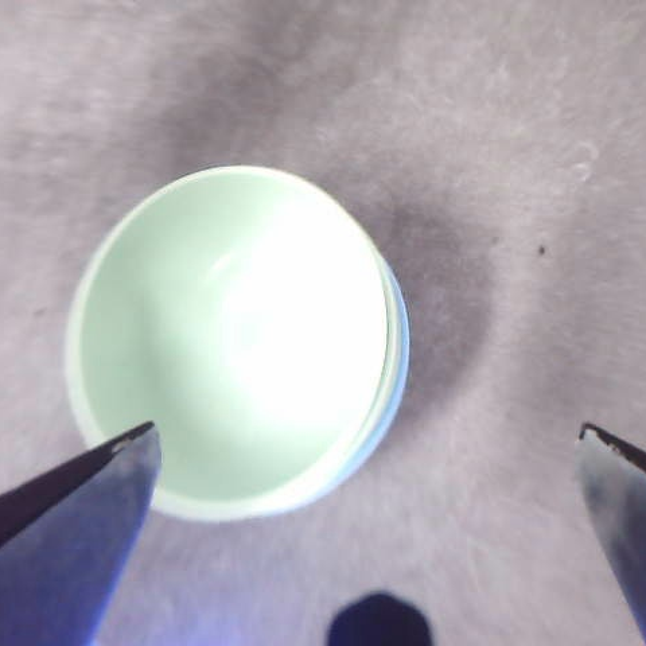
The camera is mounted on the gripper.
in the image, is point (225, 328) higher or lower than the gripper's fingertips higher
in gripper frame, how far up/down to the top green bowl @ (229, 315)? down 3.3 centimeters
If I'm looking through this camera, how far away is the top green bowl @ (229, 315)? 29.8 centimeters
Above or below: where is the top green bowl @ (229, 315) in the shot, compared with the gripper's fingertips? above
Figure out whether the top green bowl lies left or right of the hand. left
